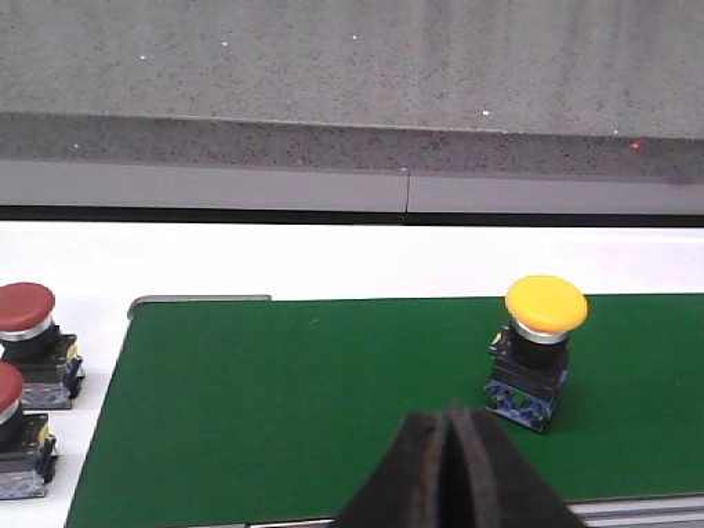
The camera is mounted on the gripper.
Input: The yellow button at <547, 303> would linger in the frame longest under a pan in which direction, left or right?
Output: right
Input: Dragging the mouse pointer from the red-capped button at <25, 302> to the yellow button at <547, 303> in this image, which way would it move, right or left?
Output: right
